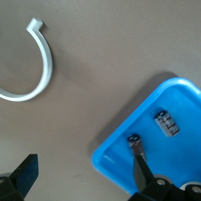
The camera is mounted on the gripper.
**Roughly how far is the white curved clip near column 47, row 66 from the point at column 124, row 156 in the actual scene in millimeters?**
A string stretched from the white curved clip near column 47, row 66 to the point at column 124, row 156 would measure 258 mm.

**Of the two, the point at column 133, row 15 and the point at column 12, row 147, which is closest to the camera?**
Of the point at column 133, row 15 and the point at column 12, row 147, the camera is closer to the point at column 133, row 15.

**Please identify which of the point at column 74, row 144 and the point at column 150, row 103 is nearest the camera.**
Between the point at column 74, row 144 and the point at column 150, row 103, the one that comes first in depth is the point at column 150, row 103.

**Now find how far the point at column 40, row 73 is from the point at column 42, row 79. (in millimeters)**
The Euclidean distance from the point at column 42, row 79 to the point at column 40, row 73 measures 28 mm.

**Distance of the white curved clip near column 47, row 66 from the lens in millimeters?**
From the viewpoint of this photo, the white curved clip near column 47, row 66 is 308 mm away.

